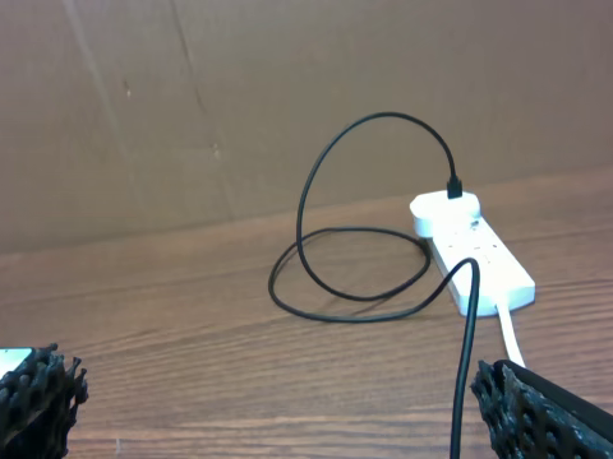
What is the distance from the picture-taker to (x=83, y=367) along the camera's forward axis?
391mm

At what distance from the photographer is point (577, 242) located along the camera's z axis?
43.5 centimetres

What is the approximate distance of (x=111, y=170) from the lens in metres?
0.632

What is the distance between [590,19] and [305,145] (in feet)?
1.244

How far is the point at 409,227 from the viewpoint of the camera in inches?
20.71

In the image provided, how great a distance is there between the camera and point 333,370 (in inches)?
13.31

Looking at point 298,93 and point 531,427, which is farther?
point 298,93

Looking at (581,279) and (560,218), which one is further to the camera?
(560,218)

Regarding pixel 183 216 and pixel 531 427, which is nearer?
pixel 531 427

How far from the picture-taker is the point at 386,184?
0.619 meters

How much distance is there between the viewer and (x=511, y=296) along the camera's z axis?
0.356 meters

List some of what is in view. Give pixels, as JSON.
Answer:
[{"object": "strip", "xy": [482, 260]}, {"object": "cable", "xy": [469, 344]}]

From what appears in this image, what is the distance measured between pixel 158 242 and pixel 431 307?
42.1cm

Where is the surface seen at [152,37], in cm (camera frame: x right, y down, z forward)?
(-20.6, -25.7, 54.0)

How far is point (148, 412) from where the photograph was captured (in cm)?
33.0

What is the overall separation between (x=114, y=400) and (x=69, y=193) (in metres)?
0.432

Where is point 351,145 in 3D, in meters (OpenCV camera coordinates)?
(0.064, -0.120, 0.596)

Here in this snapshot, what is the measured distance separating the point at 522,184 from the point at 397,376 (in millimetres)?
386
